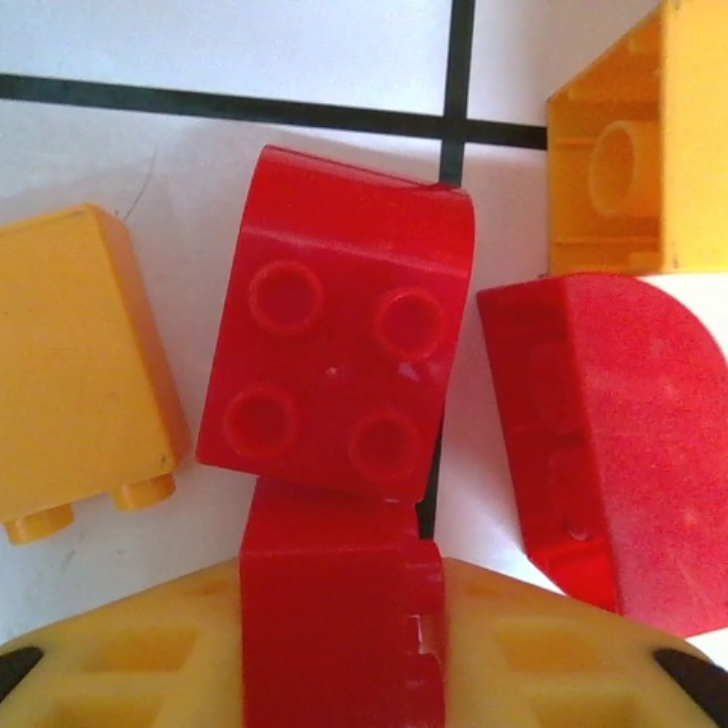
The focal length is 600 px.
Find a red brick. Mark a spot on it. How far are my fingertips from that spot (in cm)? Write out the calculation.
Where the fingertips would meet: at (345, 586), depth ≈ 9.4 cm
Red brick: at (340, 652), depth ≈ 6.7 cm
Ahead = object depth − fingertip depth = 6.7 − 9.4 = -2.7 cm
Right of the fingertips ≈ -0.1 cm
Down from the fingertips ≈ -0.2 cm
Straight-line distance = √(ahead² + right² + down²) = √((-2.7)² + (-0.1)² + (-0.2)²) = 2.7 cm
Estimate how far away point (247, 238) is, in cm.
7.9
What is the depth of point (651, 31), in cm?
7.1
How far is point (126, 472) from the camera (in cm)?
8.2
